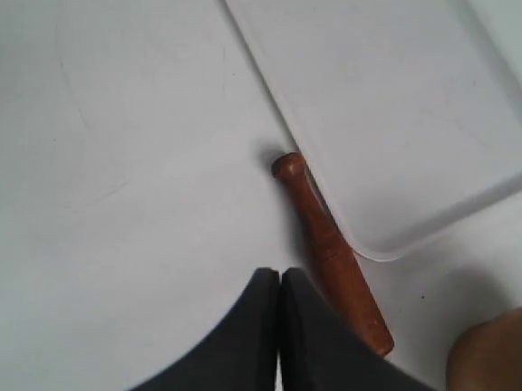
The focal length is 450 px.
Right now, the tray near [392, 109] is 27.9 centimetres from the gripper tips.
From the hand's current position, the mortar is to the right.
Measured left/right from the fingertips, the pestle sits 3.8 centimetres to the right.
Seen from the wrist camera, the mortar sits off the gripper axis vertically, at 9.4 centimetres down.
In the gripper's forward direction, the gap from the tips to the pestle measures 16.4 centimetres.
